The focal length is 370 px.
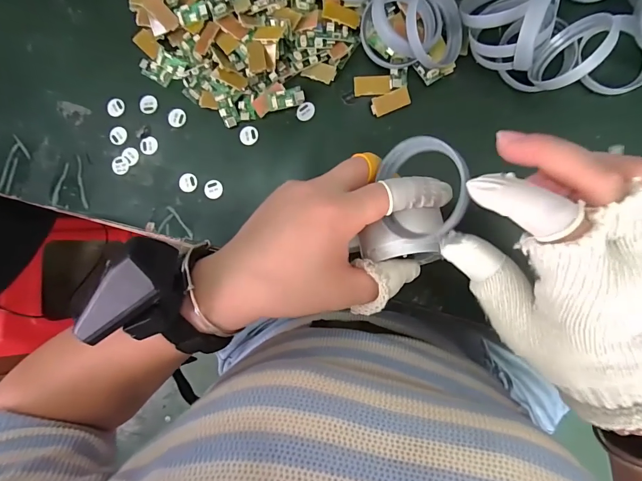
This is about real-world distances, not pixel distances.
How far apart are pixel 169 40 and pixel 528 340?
0.383 metres

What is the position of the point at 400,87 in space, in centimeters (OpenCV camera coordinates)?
(6.8, -13.0, 31.8)

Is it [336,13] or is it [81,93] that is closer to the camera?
[336,13]

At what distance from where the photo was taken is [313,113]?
1.073ft

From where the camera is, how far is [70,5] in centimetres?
38.1

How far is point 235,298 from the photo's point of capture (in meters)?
0.219

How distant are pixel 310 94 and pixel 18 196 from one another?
1.015ft

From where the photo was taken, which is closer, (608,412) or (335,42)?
(608,412)

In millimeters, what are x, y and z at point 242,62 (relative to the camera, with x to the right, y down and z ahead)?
(-71, -161, 338)

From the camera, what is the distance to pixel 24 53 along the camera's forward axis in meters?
0.389

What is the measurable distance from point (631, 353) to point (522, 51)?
0.708ft

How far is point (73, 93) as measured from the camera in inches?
14.75

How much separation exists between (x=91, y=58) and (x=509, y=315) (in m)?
0.434

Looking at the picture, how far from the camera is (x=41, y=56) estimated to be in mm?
384

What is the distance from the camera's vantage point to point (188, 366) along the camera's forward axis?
18.63 inches

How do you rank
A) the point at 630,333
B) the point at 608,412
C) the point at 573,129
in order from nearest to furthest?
the point at 630,333
the point at 608,412
the point at 573,129

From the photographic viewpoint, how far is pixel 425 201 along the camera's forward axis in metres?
0.229

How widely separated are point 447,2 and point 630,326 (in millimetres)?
269

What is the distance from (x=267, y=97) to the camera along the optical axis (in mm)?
332

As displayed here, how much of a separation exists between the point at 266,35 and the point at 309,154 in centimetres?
11.1

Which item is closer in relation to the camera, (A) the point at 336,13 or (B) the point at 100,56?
(A) the point at 336,13

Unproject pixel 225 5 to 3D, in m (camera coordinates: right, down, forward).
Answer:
(-0.085, -0.208, 0.331)

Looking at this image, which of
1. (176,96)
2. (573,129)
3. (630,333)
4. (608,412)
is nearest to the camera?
(630,333)
